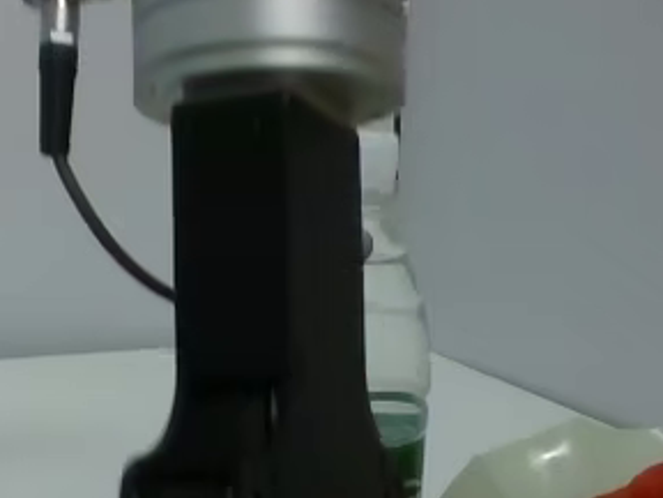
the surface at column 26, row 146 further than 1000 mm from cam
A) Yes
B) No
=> B
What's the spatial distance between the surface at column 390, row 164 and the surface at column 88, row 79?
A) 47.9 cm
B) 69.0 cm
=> A
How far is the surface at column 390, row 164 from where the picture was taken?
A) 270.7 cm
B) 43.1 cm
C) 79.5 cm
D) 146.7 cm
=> B
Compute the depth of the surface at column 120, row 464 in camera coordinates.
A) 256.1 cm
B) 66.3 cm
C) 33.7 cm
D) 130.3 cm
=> B
